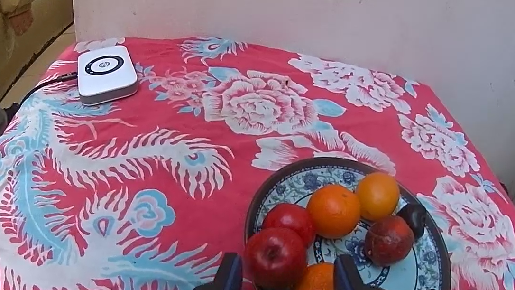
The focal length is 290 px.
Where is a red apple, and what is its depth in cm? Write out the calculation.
Pixel: (293, 217)
Opposite edges: (269, 211), (315, 232)
Size in pixels = sqrt((315 - 269)**2 + (232 - 211)**2) = 51 px
Actual size ~ 2.9 cm
Depth = focal length * actual size / size in pixels = 290 * 2.9 / 51 = 16.5 cm
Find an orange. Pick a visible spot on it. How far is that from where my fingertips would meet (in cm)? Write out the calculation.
Where the fingertips would meet: pixel (284, 262), depth ~ 13.1 cm
Orange: pixel (333, 208), depth ~ 17.1 cm
Ahead = object depth - fingertip depth = 17.1 - 13.1 = 4.0 cm
Right of the fingertips ~ 2.9 cm
Down from the fingertips ~ -2.2 cm
Distance = sqrt(ahead**2 + right**2 + down**2) = sqrt(4.0**2 + 2.9**2 + (-2.2)**2) = 5.4 cm
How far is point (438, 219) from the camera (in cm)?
23.1
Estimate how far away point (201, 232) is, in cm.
17.2
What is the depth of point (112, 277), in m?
0.137
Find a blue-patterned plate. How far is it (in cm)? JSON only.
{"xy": [425, 268], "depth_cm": 18.9}
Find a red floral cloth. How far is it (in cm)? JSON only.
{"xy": [101, 212], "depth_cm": 15.8}
